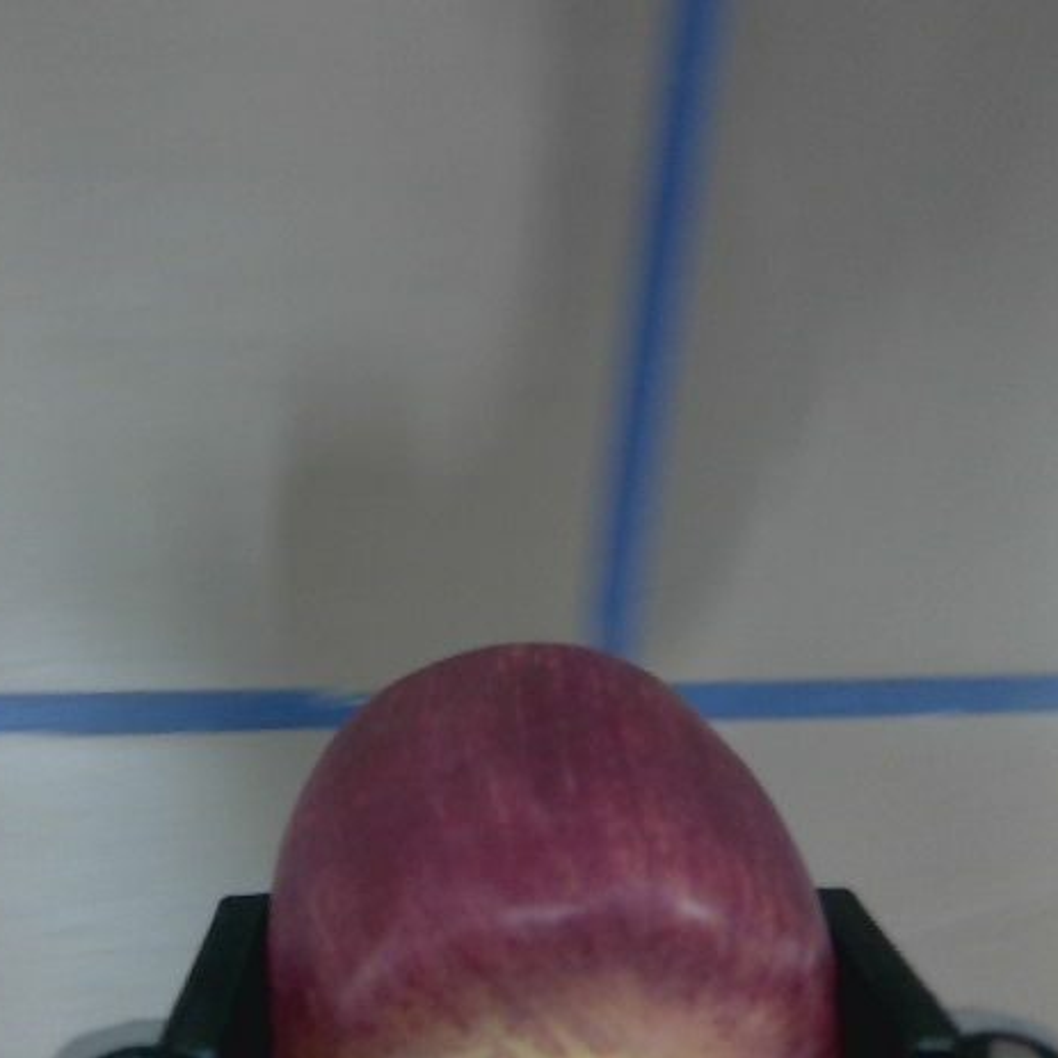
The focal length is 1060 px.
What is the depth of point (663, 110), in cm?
21.1
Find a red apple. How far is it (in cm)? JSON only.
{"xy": [542, 892], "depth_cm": 11.3}
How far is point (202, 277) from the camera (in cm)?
20.9
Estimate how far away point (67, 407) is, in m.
0.213
